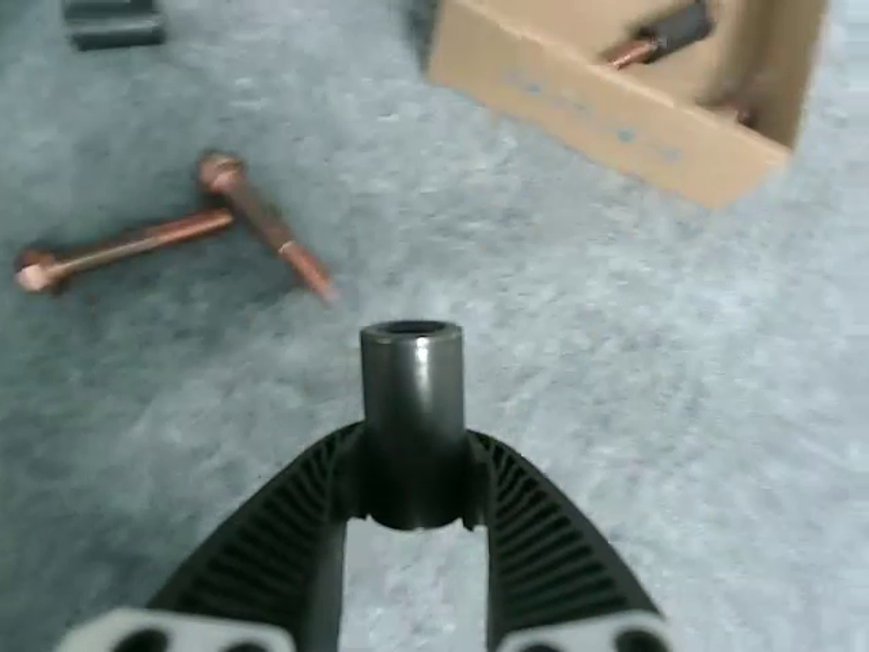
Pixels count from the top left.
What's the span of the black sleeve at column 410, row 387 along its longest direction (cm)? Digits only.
3.7
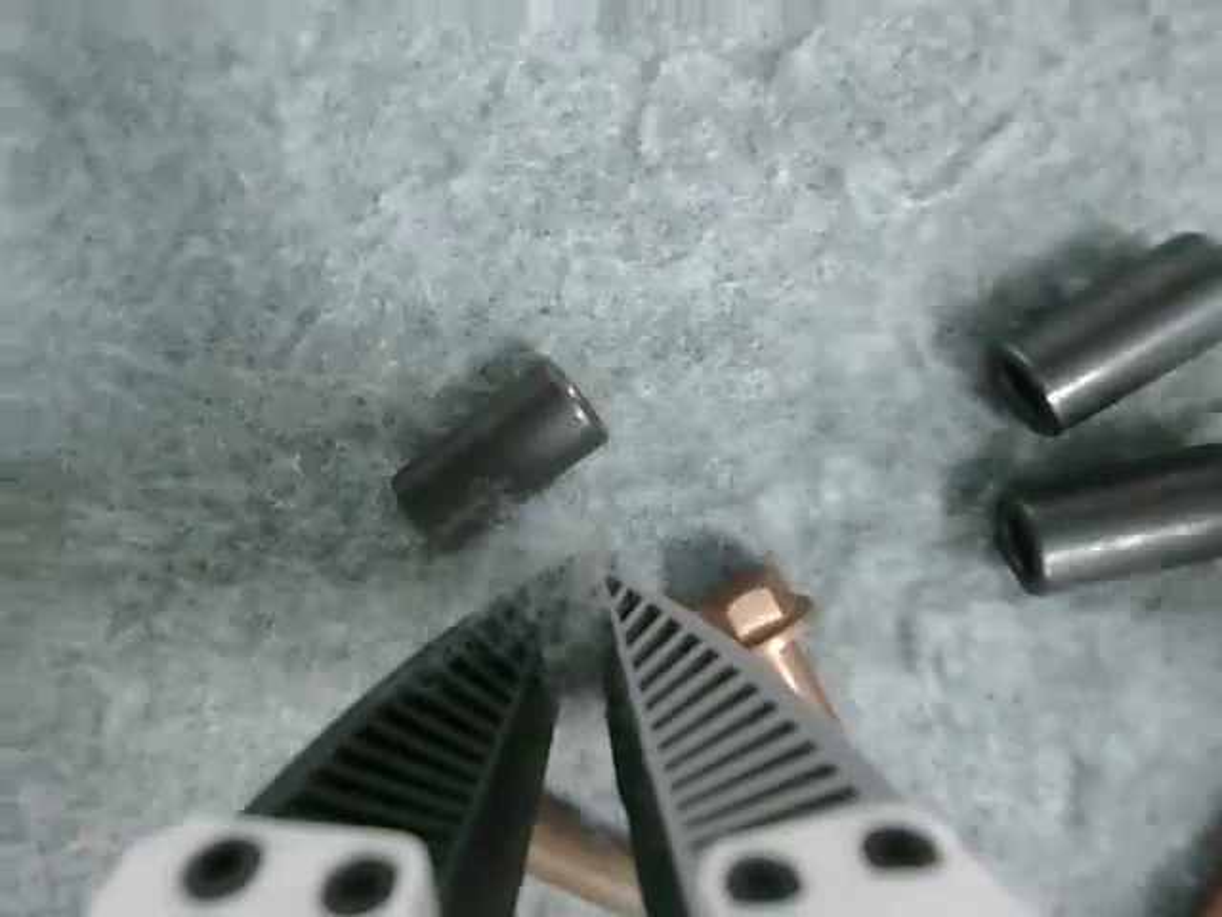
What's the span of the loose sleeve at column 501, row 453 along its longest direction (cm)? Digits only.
3.5
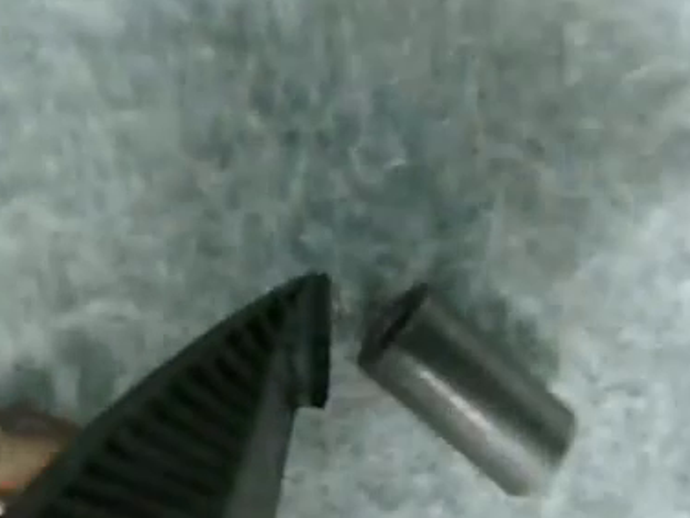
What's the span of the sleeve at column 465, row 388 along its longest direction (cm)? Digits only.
3.7
